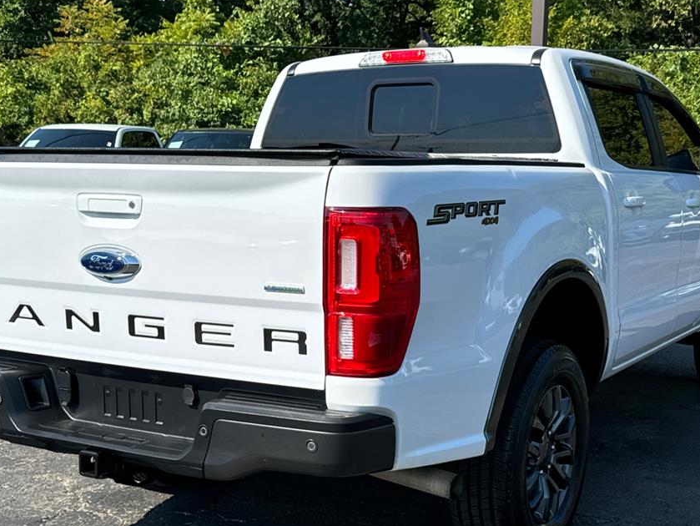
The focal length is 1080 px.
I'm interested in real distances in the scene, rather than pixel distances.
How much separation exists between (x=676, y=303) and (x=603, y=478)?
3.54 feet

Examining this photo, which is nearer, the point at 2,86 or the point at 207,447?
the point at 207,447

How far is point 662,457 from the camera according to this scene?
558 centimetres

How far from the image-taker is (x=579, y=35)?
37081mm

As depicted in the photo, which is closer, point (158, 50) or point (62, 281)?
point (62, 281)

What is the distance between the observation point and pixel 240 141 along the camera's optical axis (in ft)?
59.8

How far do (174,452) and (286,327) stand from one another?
23.2 inches

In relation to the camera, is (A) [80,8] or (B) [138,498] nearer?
(B) [138,498]

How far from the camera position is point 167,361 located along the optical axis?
3.61 m

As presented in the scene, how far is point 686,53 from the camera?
3542 centimetres

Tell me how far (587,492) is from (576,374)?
955mm

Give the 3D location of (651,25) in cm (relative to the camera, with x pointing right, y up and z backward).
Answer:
(1225, 964, -4409)

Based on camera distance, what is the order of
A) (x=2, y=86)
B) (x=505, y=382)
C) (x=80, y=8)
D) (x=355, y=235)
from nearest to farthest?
(x=355, y=235) → (x=505, y=382) → (x=2, y=86) → (x=80, y=8)

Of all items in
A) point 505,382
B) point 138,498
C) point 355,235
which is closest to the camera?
point 355,235

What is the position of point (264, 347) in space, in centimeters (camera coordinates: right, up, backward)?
(-27, -27, -340)

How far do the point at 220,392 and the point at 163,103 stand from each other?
1239 inches

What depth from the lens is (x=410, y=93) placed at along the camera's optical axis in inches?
213

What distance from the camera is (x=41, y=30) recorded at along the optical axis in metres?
48.8

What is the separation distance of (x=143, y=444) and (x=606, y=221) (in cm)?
224

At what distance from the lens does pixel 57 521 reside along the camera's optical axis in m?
4.64

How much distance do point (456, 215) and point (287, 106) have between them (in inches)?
102

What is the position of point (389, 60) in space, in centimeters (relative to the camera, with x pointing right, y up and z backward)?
(20, 101, -546)

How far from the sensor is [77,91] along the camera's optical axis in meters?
36.3
